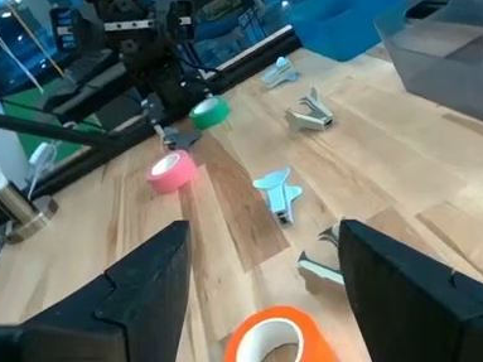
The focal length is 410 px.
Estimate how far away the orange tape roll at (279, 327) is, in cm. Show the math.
Physical span ≈ 6.3 cm
Opposite edges: (226, 349), (331, 349)
Apparent span = 331 − 226 = 105 px
Depth = focal length × physical span / apparent span = 410 × 6.3 / 105 = 24.6 cm
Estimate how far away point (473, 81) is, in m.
0.317
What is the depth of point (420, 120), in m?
0.386
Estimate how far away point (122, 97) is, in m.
1.215
